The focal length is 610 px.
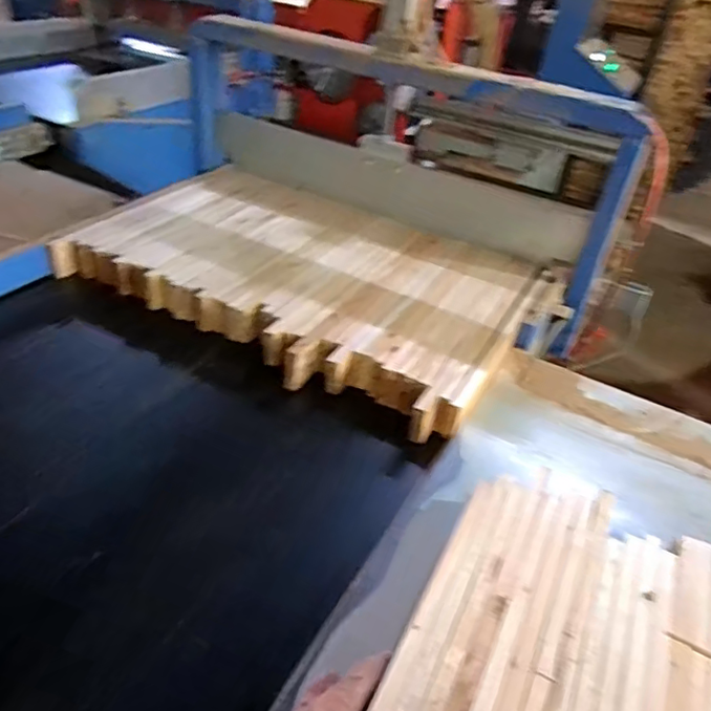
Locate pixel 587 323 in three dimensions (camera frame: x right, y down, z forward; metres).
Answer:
(0.459, -0.063, 1.202)

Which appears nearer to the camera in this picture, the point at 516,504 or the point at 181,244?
the point at 516,504

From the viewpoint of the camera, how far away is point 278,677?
1.940 ft

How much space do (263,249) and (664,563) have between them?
829mm

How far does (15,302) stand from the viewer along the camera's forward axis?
104.7cm

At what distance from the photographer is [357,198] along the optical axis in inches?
52.98

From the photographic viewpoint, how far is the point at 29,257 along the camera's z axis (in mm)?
1079

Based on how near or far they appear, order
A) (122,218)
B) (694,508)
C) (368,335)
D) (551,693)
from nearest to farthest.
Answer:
(551,693), (694,508), (368,335), (122,218)

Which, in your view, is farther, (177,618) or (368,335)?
(368,335)

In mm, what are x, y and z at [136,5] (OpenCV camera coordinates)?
(-889, -1421, 2471)

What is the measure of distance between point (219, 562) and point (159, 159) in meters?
1.63

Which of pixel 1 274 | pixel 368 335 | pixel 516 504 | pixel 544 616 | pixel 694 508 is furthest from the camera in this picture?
pixel 1 274

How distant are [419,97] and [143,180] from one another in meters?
1.06

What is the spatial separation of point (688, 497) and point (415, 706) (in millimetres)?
514

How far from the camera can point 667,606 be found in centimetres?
60.7

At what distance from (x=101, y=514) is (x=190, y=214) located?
699mm

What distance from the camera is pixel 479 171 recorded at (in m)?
2.40

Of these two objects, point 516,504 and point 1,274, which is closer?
point 516,504

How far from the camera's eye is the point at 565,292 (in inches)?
46.74

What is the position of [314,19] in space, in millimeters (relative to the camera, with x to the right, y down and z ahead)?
(-157, -1275, 2307)

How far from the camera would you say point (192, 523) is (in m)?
0.70

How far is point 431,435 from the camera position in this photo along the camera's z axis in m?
0.89

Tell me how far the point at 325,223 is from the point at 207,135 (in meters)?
0.41
